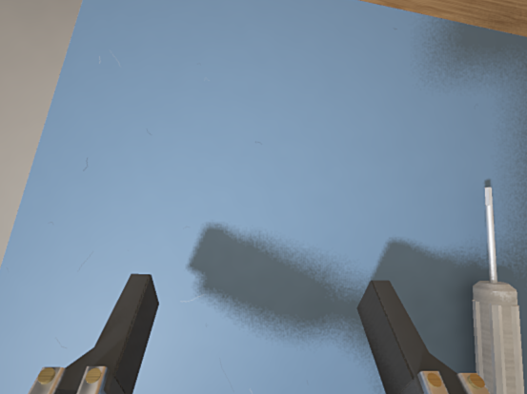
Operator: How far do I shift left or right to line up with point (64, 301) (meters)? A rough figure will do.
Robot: 0.12 m left, more or less.
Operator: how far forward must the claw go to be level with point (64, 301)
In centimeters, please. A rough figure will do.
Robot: Close to 2 cm.
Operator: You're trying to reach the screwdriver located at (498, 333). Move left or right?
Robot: It's right for the screwdriver located at (498, 333).
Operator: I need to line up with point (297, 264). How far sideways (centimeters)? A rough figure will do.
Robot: I'd say 2 cm right.
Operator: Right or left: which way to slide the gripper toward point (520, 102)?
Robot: That's right.
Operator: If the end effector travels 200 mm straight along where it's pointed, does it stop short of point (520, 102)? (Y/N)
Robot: N
